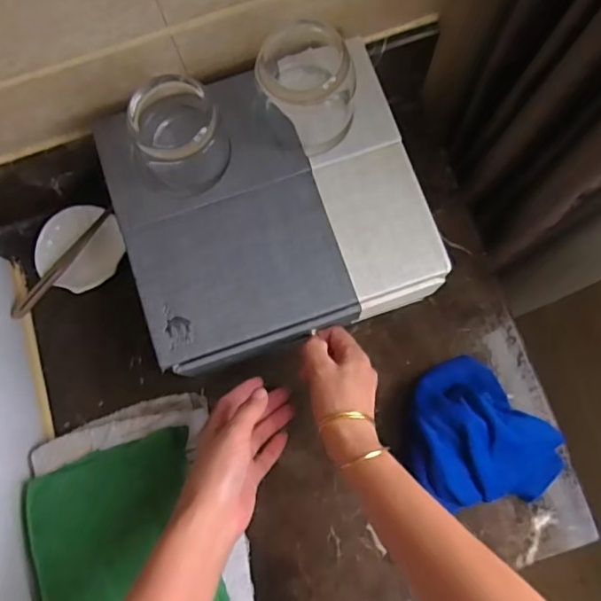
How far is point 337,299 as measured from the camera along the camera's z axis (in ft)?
1.453

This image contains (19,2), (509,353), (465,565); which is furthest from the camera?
(509,353)

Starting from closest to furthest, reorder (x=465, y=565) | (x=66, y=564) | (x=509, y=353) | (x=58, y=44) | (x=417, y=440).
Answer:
1. (x=465, y=565)
2. (x=58, y=44)
3. (x=66, y=564)
4. (x=417, y=440)
5. (x=509, y=353)

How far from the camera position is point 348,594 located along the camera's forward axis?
1.750ft

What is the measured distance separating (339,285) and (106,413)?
30.5 centimetres

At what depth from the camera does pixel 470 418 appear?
1.651 ft

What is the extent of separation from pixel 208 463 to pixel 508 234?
0.505 metres

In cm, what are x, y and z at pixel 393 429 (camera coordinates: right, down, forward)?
(9.5, 13.3, 55.2)

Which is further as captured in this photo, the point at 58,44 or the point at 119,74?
the point at 119,74

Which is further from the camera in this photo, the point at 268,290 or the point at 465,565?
the point at 268,290

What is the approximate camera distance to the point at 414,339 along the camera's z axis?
1.856 ft

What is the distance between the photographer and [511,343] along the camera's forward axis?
1.837 feet

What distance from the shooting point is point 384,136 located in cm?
46.0

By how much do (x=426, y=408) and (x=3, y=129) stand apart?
46.6 centimetres

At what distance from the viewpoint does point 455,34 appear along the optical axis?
53.2cm

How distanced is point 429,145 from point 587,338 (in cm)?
50.0

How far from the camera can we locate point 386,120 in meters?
0.462

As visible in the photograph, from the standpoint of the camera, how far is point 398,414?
55.5 cm

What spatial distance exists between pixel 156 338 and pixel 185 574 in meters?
0.186

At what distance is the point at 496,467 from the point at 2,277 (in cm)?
54.1

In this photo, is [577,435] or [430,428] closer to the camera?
[430,428]

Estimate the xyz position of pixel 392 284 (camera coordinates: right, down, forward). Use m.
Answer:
(0.076, -0.013, 0.446)

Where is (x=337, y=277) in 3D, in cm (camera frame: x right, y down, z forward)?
(3.1, -1.9, 44.6)
